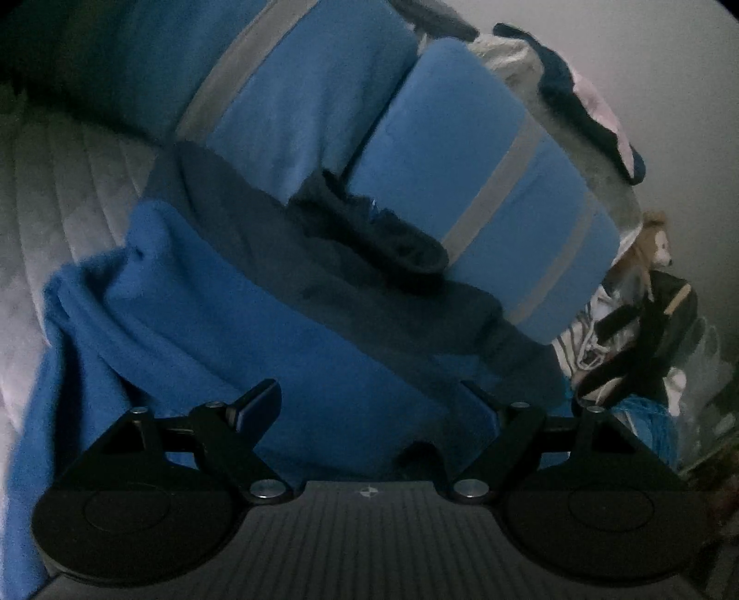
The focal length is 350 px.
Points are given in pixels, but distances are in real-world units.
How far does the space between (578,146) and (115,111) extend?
0.782m

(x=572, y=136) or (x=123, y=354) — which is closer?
(x=123, y=354)

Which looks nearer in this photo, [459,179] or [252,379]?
[252,379]

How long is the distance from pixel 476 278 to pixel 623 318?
0.417m

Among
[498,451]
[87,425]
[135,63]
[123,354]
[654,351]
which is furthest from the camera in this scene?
[654,351]

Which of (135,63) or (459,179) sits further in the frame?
(459,179)

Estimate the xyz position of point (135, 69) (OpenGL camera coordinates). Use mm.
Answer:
(-253, 265, -236)

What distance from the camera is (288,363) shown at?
0.753ft

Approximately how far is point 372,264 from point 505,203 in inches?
9.58

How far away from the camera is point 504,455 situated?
68 millimetres

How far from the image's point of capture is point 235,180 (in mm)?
275

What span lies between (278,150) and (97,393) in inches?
12.55

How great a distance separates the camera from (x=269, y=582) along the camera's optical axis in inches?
1.53

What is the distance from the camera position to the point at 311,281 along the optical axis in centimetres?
28.2

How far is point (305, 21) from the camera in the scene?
0.278 metres

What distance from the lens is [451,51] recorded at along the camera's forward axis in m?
0.370

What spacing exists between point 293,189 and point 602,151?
2.077 ft

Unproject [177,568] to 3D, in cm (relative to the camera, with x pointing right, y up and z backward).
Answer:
(-3.1, -4.1, -3.8)

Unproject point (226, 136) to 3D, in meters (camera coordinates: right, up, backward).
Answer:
(-0.161, 0.201, -0.330)

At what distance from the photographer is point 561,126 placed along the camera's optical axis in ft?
1.709

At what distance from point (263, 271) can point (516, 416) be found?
0.716 feet

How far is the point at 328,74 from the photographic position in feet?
1.065

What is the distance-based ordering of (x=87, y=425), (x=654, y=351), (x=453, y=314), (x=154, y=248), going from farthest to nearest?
(x=654, y=351) → (x=453, y=314) → (x=154, y=248) → (x=87, y=425)
